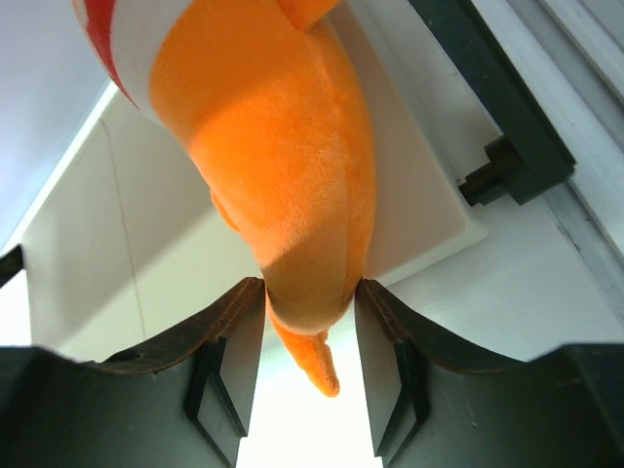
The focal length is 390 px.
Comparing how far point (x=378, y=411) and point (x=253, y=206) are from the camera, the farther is point (x=253, y=206).
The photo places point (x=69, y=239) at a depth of 0.37 metres.
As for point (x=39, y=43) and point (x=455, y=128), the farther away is point (x=39, y=43).
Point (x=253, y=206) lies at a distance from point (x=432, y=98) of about 0.10 metres.
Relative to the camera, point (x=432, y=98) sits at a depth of 0.18 metres.
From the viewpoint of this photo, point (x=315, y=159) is 0.12 metres away.
